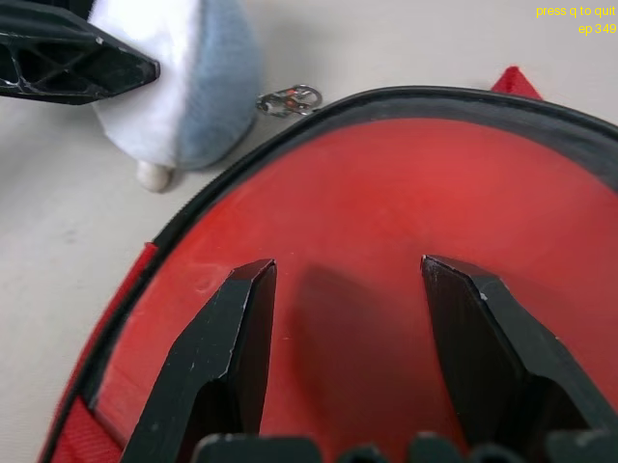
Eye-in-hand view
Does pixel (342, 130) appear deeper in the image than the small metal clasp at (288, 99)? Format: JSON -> {"value": false}
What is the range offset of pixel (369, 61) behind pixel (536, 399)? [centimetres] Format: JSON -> {"value_cm": 12.9}
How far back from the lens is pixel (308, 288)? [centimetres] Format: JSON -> {"value_cm": 11.6}
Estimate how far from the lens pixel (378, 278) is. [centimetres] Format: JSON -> {"value_cm": 11.3}
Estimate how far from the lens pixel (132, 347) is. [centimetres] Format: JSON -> {"value_cm": 12.2}
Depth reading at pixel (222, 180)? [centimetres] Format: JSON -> {"value_cm": 15.1}
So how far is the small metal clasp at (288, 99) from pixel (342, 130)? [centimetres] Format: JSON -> {"value_cm": 5.6}
